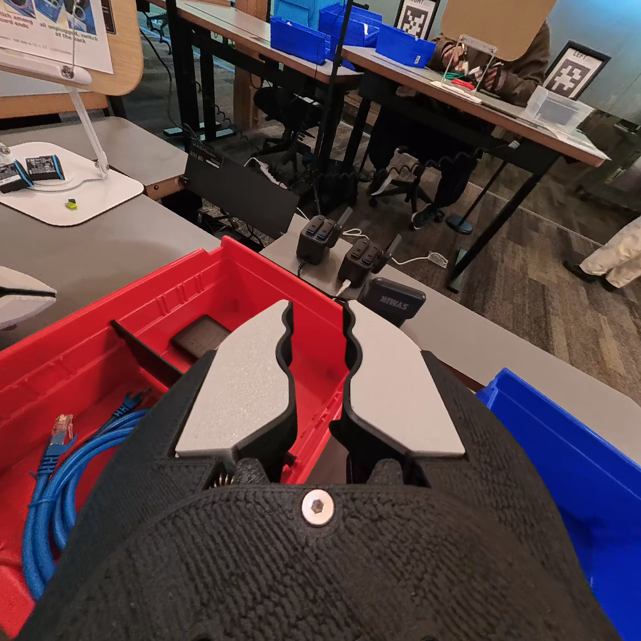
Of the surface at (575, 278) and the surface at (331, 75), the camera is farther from the surface at (575, 278).
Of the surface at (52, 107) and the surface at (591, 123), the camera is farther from the surface at (591, 123).
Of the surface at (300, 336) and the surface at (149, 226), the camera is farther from the surface at (149, 226).
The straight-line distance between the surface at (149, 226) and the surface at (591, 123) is 3.80 metres.
